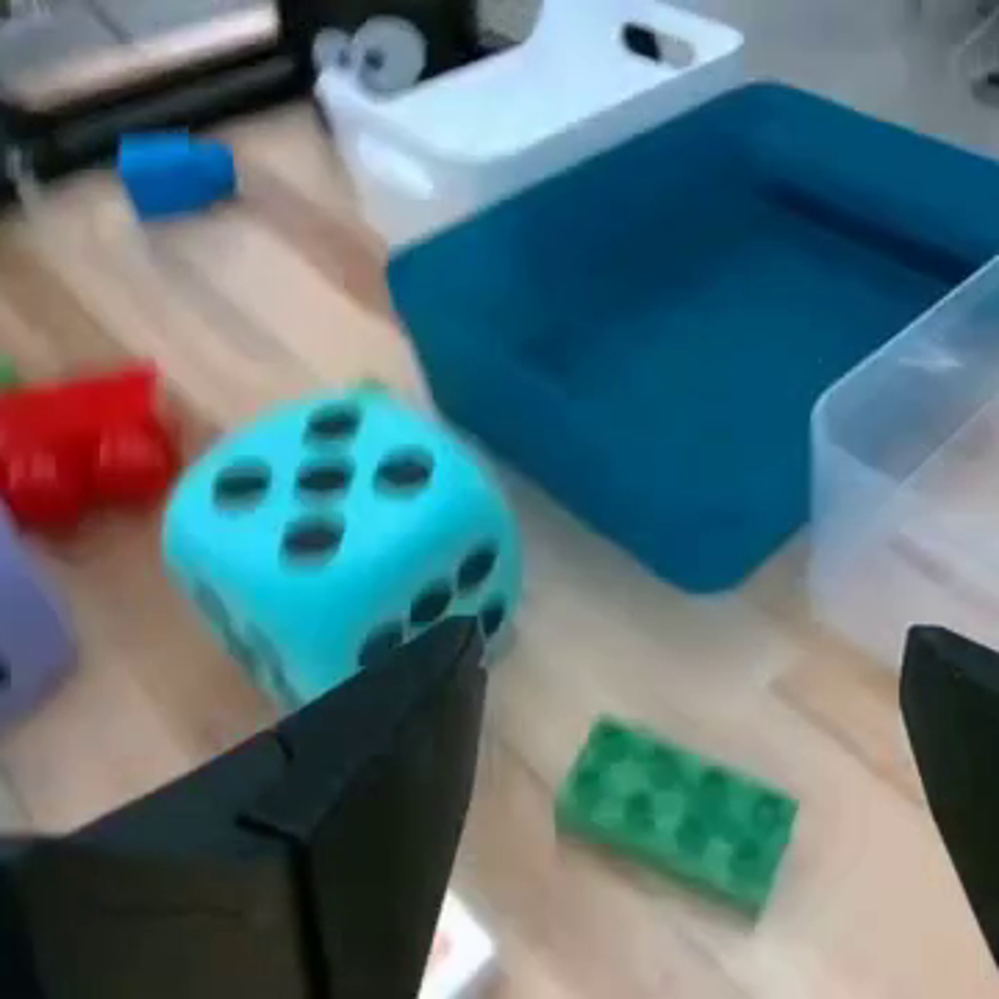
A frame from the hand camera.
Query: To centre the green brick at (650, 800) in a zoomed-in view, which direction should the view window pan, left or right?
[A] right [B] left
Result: A
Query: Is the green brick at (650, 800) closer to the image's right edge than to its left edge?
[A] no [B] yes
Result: B
